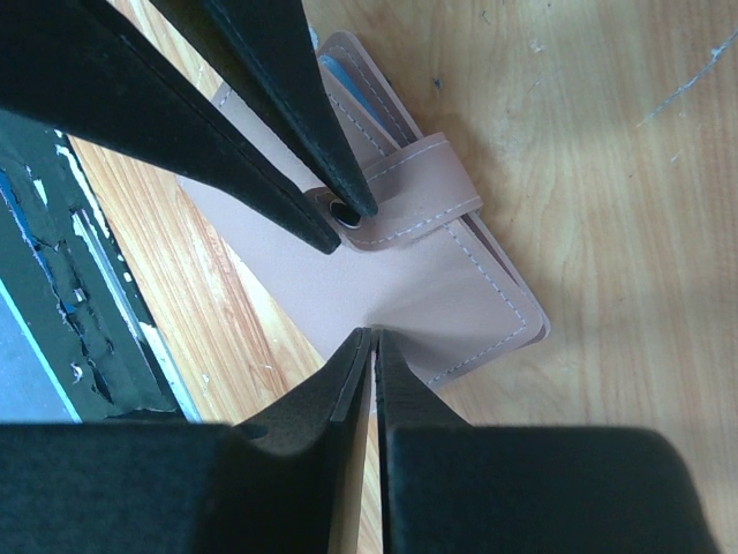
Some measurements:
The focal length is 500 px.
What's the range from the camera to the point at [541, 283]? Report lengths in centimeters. 13.9 centimeters
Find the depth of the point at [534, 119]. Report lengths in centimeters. 12.2 centimeters
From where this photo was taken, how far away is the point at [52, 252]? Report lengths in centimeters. 26.2 centimeters
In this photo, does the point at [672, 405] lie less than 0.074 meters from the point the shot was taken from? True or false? false
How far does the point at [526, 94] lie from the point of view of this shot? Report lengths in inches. 4.8 inches
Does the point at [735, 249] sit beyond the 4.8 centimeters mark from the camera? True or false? true
